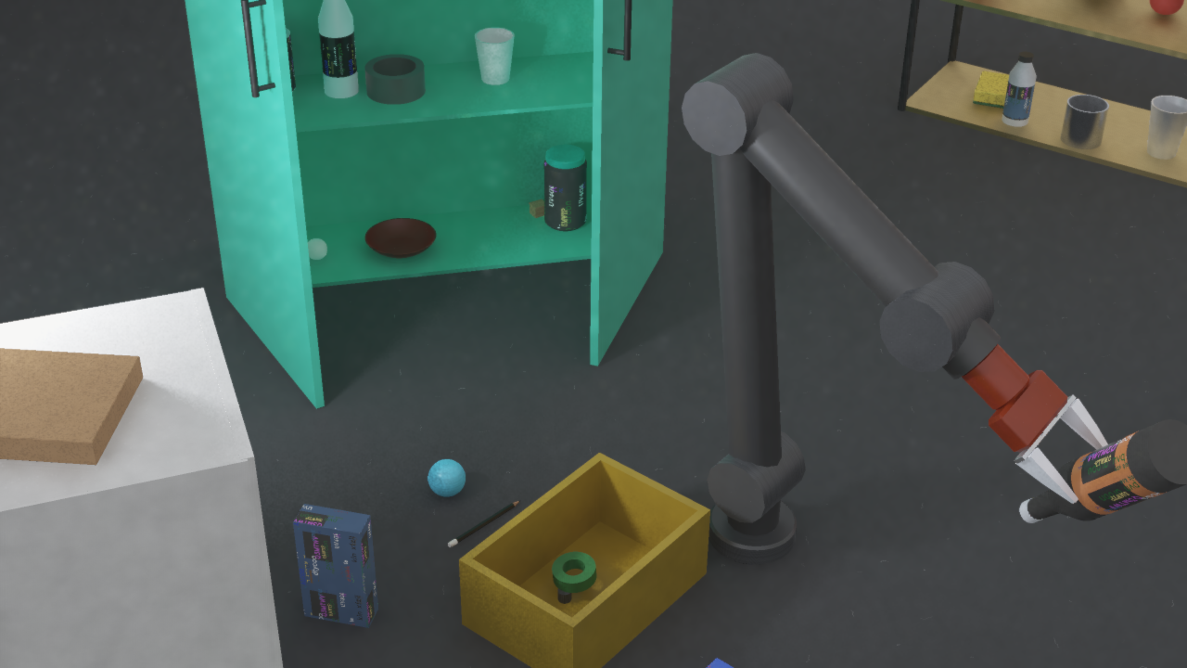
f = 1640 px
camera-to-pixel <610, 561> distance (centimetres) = 237
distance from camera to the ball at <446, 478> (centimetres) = 246
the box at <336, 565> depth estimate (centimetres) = 221
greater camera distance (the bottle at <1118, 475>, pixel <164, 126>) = pixel <164, 126>
